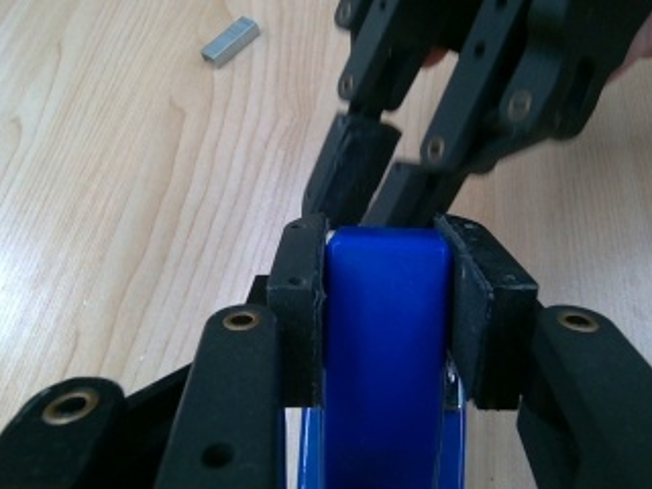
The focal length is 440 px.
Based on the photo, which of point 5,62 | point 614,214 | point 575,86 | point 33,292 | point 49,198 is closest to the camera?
point 575,86

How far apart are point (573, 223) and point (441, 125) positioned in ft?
0.368

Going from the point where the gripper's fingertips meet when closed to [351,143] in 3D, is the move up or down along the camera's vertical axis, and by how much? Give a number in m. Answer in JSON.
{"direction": "up", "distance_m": 0.033}

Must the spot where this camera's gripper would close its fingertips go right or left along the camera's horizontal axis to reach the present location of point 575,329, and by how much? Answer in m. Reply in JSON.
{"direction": "right", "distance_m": 0.026}

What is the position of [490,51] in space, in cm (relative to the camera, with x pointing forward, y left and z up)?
(9.6, -3.6, 4.2)

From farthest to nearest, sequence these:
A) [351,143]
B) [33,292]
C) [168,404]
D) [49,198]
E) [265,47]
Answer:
1. [265,47]
2. [49,198]
3. [33,292]
4. [351,143]
5. [168,404]

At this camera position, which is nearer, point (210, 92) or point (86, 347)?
point (86, 347)

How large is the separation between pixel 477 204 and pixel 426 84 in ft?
0.253

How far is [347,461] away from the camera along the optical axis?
0.285 ft

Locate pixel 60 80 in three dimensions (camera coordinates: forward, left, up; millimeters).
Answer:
(274, 163, 101)

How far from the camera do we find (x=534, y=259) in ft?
0.592

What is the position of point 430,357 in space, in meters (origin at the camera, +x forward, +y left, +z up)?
(0.083, -0.020, -0.021)

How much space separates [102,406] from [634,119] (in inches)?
9.51

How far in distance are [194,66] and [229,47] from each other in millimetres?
24

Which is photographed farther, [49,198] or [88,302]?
[49,198]

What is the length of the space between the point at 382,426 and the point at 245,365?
0.119ft

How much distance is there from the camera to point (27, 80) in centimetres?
27.9

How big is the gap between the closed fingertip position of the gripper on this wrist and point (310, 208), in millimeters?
43

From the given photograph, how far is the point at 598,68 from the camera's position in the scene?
0.090m

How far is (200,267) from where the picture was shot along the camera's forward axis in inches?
7.92

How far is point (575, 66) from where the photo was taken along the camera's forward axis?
0.088 metres

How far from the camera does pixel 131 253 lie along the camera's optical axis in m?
0.210

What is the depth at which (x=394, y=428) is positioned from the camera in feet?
0.279

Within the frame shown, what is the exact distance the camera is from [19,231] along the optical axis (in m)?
0.226

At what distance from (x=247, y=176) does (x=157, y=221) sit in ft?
0.159

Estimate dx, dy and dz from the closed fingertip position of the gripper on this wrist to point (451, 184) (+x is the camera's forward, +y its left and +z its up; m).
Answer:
(0.007, -0.021, 0.018)
